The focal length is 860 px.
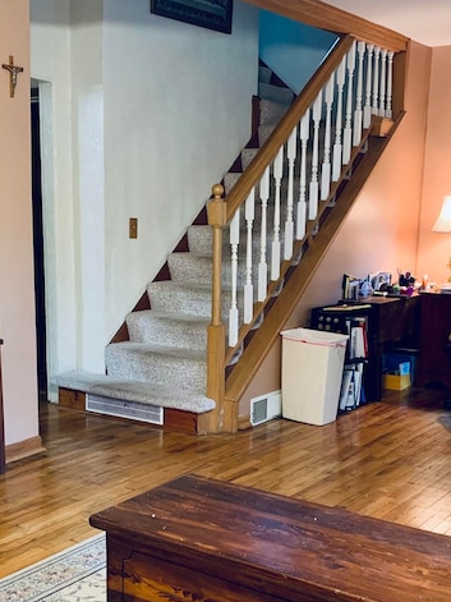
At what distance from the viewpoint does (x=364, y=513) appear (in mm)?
3761

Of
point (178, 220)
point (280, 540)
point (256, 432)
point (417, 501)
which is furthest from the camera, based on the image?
point (178, 220)

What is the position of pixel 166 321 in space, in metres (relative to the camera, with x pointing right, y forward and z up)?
(-0.39, 5.72, -0.14)

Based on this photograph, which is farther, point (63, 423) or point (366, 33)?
point (366, 33)

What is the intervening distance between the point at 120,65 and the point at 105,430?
90.2 inches

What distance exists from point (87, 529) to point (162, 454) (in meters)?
1.12

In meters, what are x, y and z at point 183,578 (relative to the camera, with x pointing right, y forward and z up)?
(-0.11, 2.26, -0.74)

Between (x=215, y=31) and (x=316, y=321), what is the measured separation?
226 centimetres

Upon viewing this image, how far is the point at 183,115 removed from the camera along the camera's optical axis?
616cm

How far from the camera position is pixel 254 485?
410cm

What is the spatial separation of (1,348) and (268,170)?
2.05m

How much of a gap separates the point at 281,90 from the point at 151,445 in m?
3.90

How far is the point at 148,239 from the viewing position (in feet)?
19.5

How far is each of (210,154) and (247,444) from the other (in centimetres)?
248

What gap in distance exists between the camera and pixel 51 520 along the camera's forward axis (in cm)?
362

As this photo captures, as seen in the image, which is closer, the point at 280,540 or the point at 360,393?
the point at 280,540

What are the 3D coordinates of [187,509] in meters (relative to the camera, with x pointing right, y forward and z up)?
(-0.11, 2.45, -0.60)

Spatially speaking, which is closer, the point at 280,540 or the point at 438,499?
the point at 280,540

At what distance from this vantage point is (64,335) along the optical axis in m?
5.73

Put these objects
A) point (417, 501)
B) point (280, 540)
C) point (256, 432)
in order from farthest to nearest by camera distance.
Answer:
1. point (256, 432)
2. point (417, 501)
3. point (280, 540)

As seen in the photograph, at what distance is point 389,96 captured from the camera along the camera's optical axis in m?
6.75

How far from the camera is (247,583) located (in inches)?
83.7

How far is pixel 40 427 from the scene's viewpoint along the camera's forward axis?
5.15 metres
